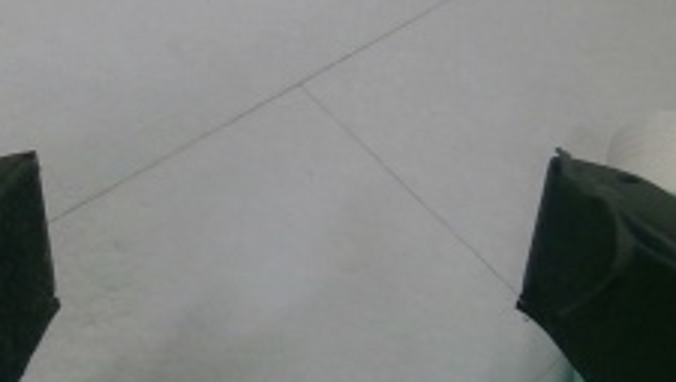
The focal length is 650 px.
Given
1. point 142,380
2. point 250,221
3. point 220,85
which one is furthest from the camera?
point 220,85

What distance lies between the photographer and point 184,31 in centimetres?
18.1

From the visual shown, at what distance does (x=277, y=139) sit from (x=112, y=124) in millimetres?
41

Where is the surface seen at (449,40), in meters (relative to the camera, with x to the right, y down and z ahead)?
(0.031, -0.042, 0.198)

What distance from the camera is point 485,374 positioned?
0.460ft

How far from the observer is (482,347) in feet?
0.471

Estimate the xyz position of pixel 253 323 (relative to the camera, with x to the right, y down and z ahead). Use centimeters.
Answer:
(-1.8, 2.8, 13.6)

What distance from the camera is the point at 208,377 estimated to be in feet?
0.417

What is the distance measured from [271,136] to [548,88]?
0.080m

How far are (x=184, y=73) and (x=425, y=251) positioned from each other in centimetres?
7.7

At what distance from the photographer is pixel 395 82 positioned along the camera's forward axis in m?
0.184

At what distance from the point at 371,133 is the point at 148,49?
0.064 metres

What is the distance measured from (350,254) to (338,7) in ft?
0.270

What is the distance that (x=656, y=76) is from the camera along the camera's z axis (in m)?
0.203

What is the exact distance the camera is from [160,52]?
0.175 metres

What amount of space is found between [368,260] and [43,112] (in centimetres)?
8.7

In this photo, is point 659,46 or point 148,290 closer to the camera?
point 148,290

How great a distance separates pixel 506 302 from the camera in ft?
0.496

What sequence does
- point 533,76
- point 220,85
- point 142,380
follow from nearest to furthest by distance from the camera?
point 142,380 < point 220,85 < point 533,76

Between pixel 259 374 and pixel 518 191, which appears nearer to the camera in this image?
pixel 259 374

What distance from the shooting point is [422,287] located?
14.9 centimetres

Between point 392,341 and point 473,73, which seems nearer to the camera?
point 392,341

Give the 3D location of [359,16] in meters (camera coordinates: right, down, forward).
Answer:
(0.005, -0.050, 0.197)
